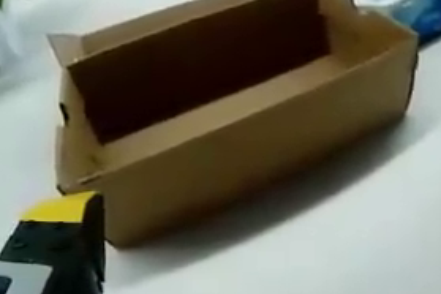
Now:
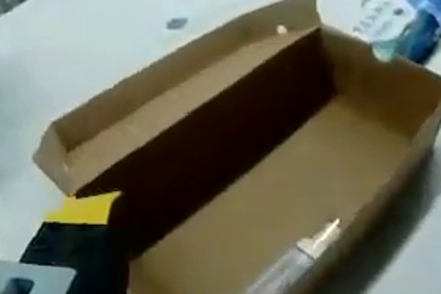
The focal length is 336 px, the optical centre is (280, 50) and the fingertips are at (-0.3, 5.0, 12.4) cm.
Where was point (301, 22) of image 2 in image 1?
out of view
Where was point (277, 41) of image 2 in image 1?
out of view
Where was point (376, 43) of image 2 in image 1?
[372, 7]
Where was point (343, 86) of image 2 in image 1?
[334, 43]
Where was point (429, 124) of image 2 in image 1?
[379, 63]
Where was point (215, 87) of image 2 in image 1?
[206, 13]
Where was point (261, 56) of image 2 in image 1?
out of view
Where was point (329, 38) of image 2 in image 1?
out of view
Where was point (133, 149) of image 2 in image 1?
[121, 44]
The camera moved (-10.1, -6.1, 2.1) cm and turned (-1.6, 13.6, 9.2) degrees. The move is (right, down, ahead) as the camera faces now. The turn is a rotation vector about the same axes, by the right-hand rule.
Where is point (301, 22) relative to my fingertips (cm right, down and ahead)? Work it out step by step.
Match in image 1: out of view, so can't triangulate
Depth by eye ≈ 37.7 cm
Right of the camera = (x − centre x) × depth / focal length = (301 − 280) × 37.7 / 336 = 2.4 cm
Down from the camera = (y − centre y) × depth / focal length = (22 − 50) × 37.7 / 336 = -3.1 cm
From the fingertips = (right, down, depth) − fingertips = (2.4, -3.1, 37.7) − (-0.3, 5.0, 12.4) = (2.7, -8.1, 25.3) cm
Between the fingers? no
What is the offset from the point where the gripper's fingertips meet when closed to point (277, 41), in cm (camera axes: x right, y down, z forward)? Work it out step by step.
Match in image 1: out of view, so can't triangulate
Depth by eye ≈ 35.9 cm
Right of the camera = (x − centre x) × depth / focal length = (277 − 280) × 35.9 / 336 = -0.3 cm
Down from the camera = (y − centre y) × depth / focal length = (41 − 50) × 35.9 / 336 = -1.0 cm
From the fingertips = (right, down, depth) − fingertips = (-0.3, -1.0, 35.9) − (-0.3, 5.0, 12.4) = (0.0, -6.0, 23.5) cm
Between the fingers? no
